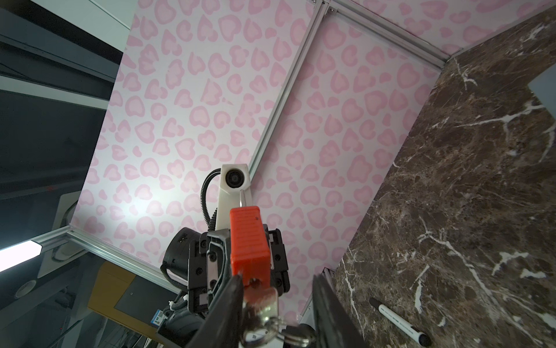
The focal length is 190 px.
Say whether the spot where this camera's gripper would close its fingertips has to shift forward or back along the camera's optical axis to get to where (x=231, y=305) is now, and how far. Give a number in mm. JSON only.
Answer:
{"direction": "back", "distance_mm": 20}

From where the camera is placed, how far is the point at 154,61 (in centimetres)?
65.0

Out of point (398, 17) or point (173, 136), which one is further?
point (173, 136)

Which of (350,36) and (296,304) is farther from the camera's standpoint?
(296,304)

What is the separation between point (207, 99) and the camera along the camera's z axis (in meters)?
0.661

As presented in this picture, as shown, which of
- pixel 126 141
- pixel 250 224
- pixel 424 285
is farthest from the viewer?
pixel 126 141

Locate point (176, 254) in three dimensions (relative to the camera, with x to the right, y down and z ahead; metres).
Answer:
(-0.135, 0.100, 0.261)

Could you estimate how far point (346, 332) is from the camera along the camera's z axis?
0.201 ft

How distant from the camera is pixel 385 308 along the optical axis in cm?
37.9

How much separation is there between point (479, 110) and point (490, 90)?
4.0 cm

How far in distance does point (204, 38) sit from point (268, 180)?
48.6cm

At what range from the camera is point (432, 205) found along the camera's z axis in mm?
391

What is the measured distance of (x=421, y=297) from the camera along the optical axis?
334 mm

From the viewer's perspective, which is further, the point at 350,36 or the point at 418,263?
the point at 350,36

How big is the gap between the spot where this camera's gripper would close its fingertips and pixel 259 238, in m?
0.026

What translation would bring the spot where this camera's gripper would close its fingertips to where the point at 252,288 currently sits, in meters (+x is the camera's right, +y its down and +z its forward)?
(-0.012, 0.008, 0.013)

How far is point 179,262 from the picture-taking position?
259 millimetres

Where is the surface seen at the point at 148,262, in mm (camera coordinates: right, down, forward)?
(-485, 308, 735)

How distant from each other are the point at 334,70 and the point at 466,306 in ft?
2.002

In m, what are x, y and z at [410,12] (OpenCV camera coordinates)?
(0.355, -0.403, 0.516)

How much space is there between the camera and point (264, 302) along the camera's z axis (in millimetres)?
102

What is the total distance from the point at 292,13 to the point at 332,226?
67.2cm

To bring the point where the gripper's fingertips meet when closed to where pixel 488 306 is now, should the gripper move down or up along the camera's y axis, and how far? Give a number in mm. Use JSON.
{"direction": "down", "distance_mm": 107}

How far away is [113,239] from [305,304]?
2.503ft

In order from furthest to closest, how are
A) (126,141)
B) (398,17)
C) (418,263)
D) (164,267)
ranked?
(126,141)
(398,17)
(418,263)
(164,267)

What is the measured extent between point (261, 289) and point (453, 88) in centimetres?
63.6

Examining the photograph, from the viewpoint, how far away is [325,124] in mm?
655
